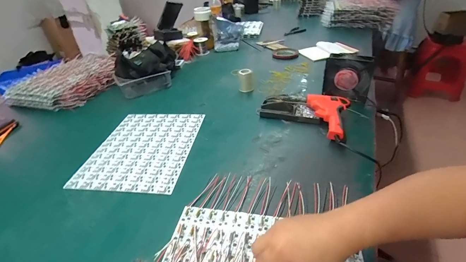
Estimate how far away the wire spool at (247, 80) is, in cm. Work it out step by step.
Edges: (245, 68), (247, 92)
Real span ≈ 7.8 cm
Apparent span = sqrt((247 - 245)^2 + (92 - 68)^2) = 24 px
Focal length ≈ 240 px
Depth = focal length * real span / apparent span = 240 * 7.8 / 24 = 78.0 cm
